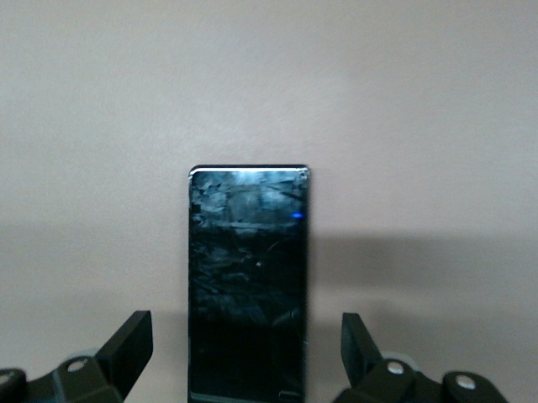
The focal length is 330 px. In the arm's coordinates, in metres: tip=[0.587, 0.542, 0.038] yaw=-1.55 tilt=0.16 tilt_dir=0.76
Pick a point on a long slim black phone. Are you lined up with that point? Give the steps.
Long slim black phone: pixel (248, 278)
Going straight down, the gripper lands at: (258, 300)
Error right in the picture ~ -0.007 m
Error up in the picture ~ 0.014 m
Picture right, in the arm's axes = (cos(yaw), sin(yaw)) = (cos(-1.55), sin(-1.55)) = (0.021, -1.000)
Picture up, in the arm's axes = (-sin(yaw), cos(yaw)) = (1.000, 0.021)
Move = error right * picture right + error up * picture up = -0.007 * (0.021, -1.000) + 0.014 * (1.000, 0.021) = (0.014, 0.007) m
Goal = tip + move = (0.587, 0.542) + (0.014, 0.007) = (0.601, 0.549) m
Length of the move = sqrt(0.014**2 + 0.007**2) = 0.016 m
Lined up (within 0.02 m)? 0.016 < 0.02, so yes
